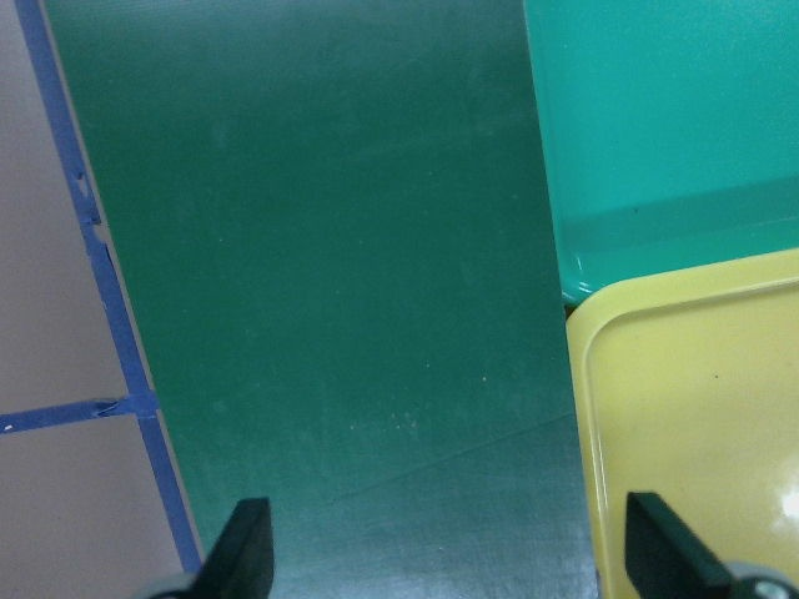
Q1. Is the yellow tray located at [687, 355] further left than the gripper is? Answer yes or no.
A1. no

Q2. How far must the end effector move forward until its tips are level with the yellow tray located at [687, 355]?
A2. 129 mm ahead.

